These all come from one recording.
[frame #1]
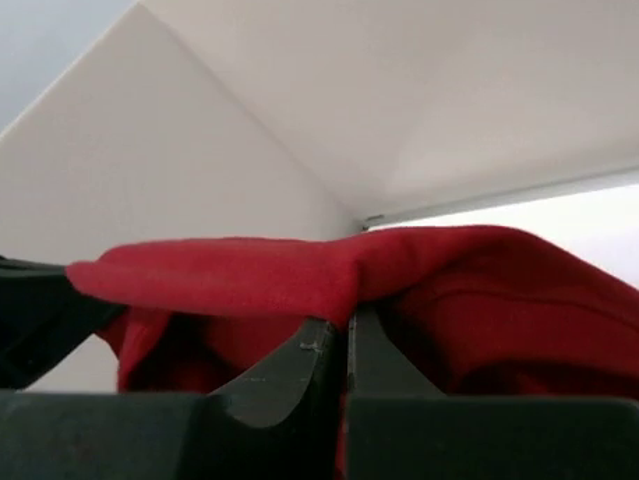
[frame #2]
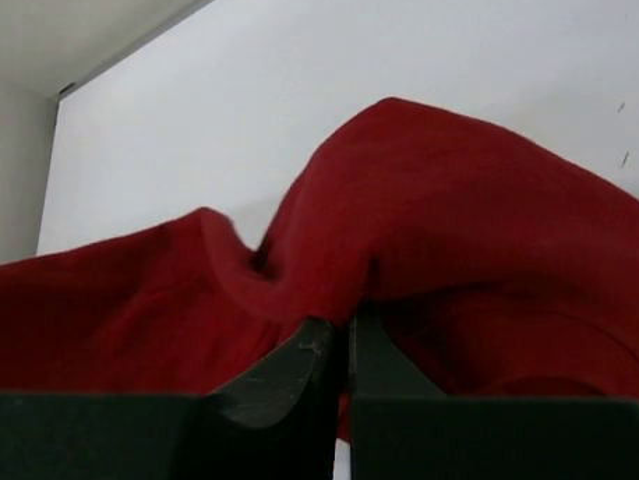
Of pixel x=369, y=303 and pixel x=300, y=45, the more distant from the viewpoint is pixel x=300, y=45.
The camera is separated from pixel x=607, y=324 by 16.5 cm.
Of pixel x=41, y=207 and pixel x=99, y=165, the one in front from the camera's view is pixel x=99, y=165.
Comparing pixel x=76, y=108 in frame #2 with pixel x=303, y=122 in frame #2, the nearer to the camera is pixel x=303, y=122 in frame #2.
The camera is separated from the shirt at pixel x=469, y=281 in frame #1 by 14.8 cm.
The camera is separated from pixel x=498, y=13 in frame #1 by 60.2 cm.
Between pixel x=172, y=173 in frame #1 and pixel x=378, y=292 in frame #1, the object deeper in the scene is pixel x=172, y=173 in frame #1.
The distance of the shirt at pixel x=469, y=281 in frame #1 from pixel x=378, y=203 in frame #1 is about 88.7 cm.
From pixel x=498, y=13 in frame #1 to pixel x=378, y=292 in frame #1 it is 57.2 cm.
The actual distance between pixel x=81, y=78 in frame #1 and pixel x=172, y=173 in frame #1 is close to 18.1 cm.
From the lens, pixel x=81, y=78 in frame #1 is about 80.2 cm away.
